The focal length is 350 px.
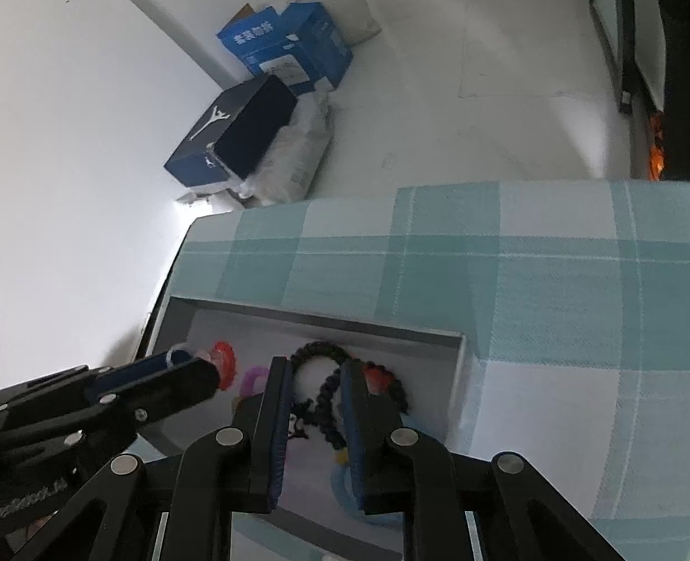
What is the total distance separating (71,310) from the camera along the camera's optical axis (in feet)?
2.355

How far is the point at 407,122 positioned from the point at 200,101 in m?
0.655

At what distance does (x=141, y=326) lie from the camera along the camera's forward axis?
905mm

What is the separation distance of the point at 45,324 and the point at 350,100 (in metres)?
1.120

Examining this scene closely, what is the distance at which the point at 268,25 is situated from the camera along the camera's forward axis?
0.852 metres

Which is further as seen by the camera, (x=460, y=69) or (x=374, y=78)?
(x=374, y=78)

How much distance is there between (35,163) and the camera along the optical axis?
57.2cm

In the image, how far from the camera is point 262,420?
8.2 cm

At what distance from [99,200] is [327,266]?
84.4 centimetres

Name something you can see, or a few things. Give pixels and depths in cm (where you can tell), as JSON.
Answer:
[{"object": "grey tray", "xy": [322, 318], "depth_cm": 15.4}, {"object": "black bead bracelet", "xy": [318, 349]}]

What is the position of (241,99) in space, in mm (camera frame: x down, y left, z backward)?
(-500, 275, -841)

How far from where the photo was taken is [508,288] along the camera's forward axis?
0.176 meters

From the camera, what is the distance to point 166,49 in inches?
31.41

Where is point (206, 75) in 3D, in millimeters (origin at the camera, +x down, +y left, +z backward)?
(-681, 442, -943)

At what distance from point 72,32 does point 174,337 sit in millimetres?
982

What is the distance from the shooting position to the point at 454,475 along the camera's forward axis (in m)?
0.066

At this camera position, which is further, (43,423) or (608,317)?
(608,317)

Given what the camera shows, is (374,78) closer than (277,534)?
No
